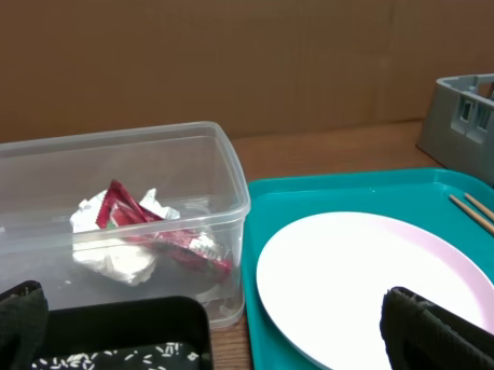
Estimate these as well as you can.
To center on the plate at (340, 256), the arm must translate right.
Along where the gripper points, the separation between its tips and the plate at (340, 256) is 19.7 cm.
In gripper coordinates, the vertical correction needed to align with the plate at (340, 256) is 14.4 cm down.
